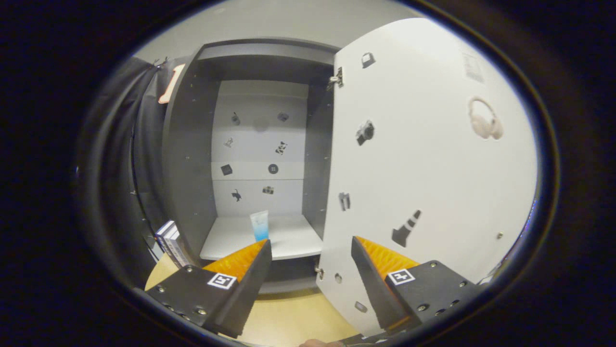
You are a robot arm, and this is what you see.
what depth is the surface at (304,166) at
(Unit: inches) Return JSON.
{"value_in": 24.1}
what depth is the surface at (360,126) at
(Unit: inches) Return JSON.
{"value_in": 8.9}
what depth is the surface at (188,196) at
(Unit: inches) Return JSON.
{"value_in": 11.6}
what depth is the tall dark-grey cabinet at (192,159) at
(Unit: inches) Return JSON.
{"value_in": 12.8}
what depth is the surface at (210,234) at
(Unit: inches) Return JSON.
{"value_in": 14.9}
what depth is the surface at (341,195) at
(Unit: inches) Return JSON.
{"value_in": 11.3}
